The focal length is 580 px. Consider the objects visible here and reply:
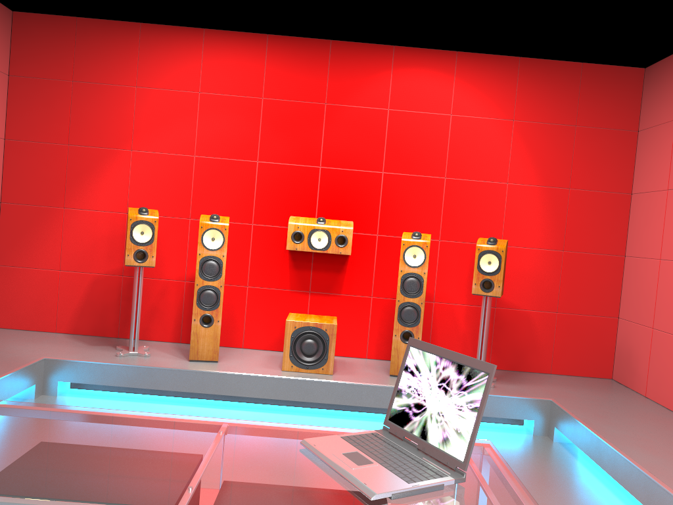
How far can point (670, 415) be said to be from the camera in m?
3.79

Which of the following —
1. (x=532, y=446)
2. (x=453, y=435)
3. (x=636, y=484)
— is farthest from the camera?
(x=532, y=446)

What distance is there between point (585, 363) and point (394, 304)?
1.63 metres

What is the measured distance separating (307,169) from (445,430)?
3380mm

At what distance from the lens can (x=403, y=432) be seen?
1.59 meters

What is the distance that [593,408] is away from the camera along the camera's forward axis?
379 centimetres

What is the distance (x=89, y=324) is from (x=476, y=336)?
10.2ft

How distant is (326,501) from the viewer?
1242 millimetres

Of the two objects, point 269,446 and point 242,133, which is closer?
point 269,446

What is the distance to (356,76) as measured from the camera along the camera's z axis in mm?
4602

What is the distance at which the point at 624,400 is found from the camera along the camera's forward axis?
408 cm

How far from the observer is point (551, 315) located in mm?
4695

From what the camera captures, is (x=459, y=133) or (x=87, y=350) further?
(x=459, y=133)

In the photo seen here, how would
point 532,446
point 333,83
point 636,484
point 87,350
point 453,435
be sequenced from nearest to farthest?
point 453,435
point 636,484
point 532,446
point 87,350
point 333,83

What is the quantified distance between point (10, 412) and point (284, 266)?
311 centimetres

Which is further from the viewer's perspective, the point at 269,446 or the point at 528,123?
the point at 528,123

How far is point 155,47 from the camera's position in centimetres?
458

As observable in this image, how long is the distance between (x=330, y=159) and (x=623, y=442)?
9.19 ft

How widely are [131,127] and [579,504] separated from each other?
157 inches

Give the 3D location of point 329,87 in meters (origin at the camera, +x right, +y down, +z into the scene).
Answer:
(-0.05, -1.30, 4.60)

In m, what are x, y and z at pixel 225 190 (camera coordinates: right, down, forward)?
(-0.88, -0.49, 4.63)

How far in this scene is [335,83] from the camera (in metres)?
4.60

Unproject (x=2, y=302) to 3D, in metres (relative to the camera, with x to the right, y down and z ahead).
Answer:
(-2.66, 0.40, 4.65)
